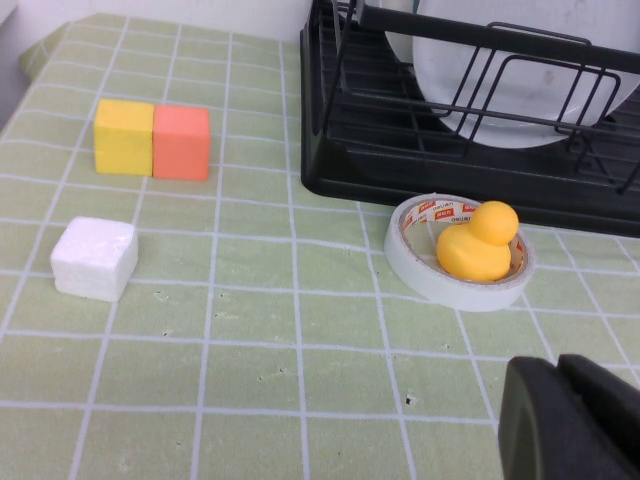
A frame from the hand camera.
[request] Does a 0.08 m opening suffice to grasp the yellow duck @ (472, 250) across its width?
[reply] yes
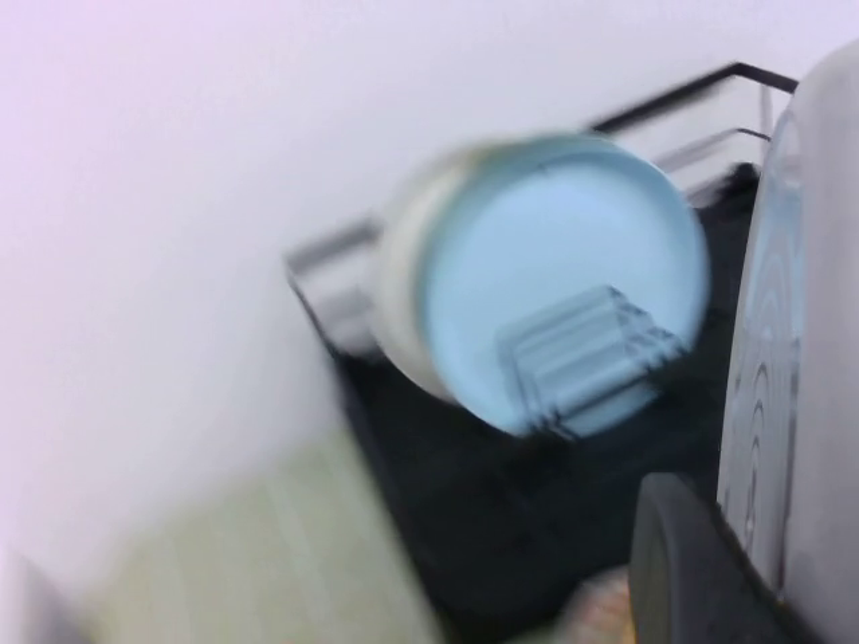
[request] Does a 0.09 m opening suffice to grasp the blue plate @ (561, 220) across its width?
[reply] no
